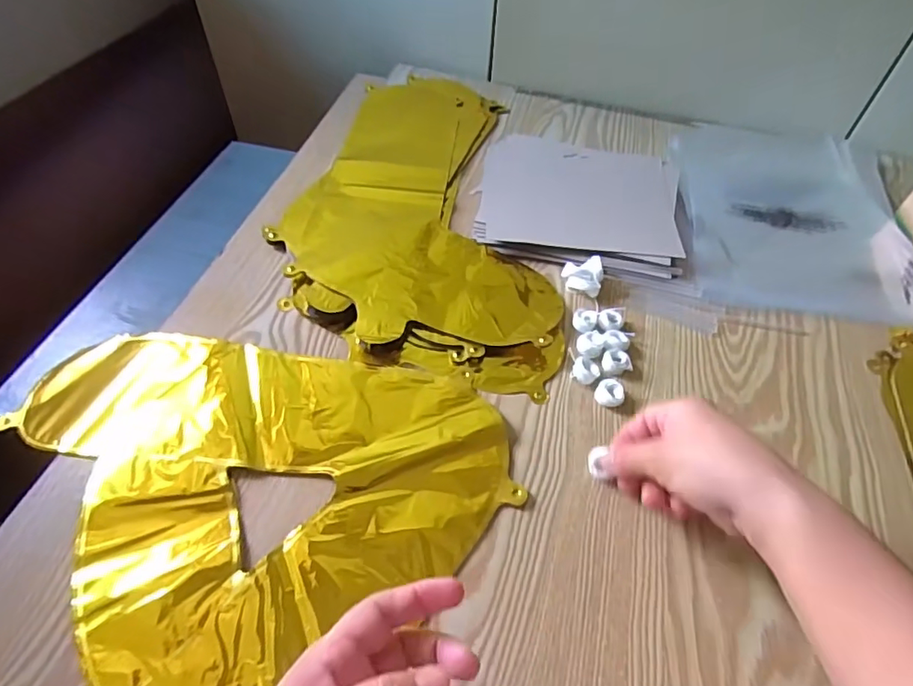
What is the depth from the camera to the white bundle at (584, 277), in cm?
49.1
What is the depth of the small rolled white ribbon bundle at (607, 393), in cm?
42.3
